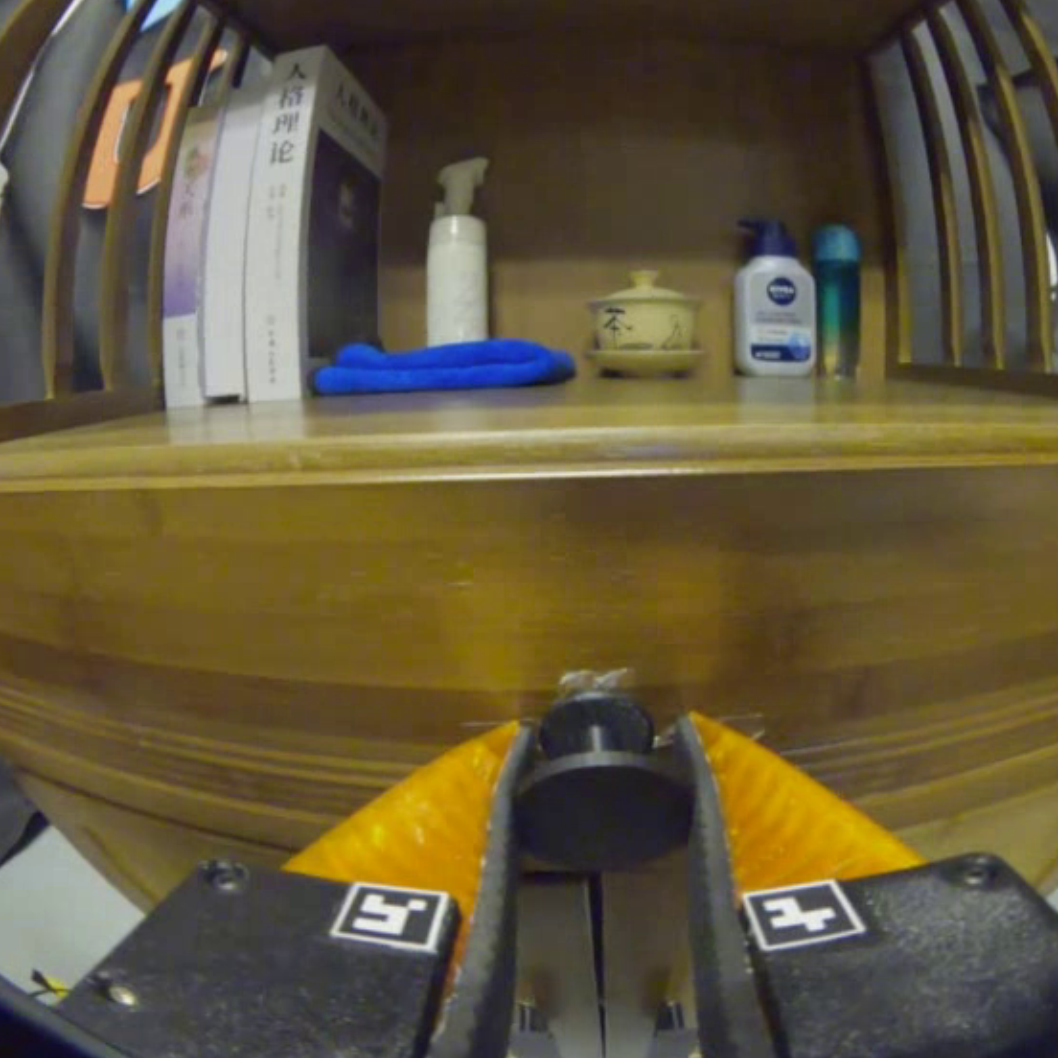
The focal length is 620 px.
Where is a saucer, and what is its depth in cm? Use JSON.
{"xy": [646, 365], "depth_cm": 40.5}
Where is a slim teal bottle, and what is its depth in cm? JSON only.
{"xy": [836, 294], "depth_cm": 44.3}
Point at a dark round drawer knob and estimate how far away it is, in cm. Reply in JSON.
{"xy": [597, 788], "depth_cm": 9.8}
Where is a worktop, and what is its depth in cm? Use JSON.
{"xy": [901, 428], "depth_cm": 13.3}
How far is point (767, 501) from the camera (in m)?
0.126
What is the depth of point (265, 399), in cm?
30.7
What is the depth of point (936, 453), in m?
0.131
